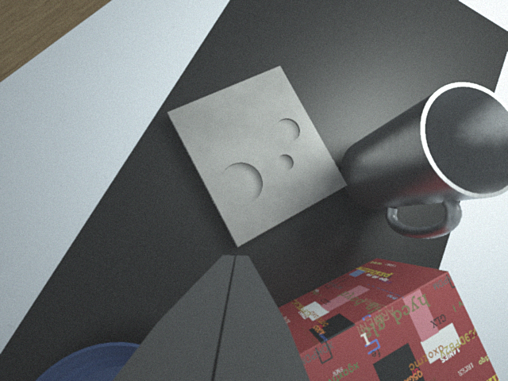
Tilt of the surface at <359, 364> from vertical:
90 degrees
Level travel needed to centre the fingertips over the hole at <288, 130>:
5.3 inches
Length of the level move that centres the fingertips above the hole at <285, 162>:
4.1 inches
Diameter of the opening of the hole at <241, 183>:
1.6 inches
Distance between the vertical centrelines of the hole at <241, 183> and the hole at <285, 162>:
2.0 inches
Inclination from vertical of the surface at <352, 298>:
0 degrees
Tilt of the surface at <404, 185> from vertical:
1 degree
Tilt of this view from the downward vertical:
12 degrees
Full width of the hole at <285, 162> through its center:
0.7 inches
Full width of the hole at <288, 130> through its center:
1.0 inches
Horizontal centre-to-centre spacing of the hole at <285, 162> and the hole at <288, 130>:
1.4 inches
